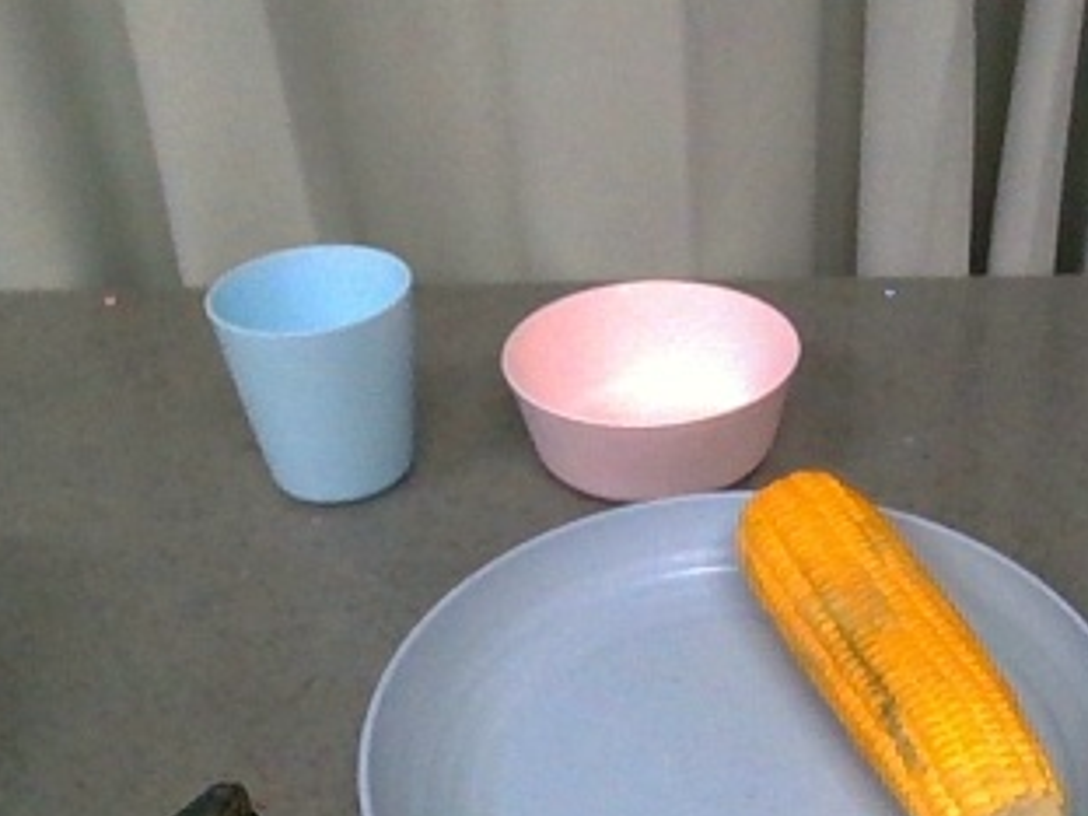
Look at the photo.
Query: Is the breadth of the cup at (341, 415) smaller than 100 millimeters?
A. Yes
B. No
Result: A
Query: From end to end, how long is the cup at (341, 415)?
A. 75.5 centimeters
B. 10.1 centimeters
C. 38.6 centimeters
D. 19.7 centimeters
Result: B
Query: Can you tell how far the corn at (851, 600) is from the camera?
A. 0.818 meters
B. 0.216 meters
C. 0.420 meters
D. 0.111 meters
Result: C
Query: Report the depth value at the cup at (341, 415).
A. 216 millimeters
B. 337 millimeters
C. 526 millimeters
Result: C
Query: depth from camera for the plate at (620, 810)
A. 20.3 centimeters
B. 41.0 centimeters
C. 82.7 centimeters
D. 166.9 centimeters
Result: B
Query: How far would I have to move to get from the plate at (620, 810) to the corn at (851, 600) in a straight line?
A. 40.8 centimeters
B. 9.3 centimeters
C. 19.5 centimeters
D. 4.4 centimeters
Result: B
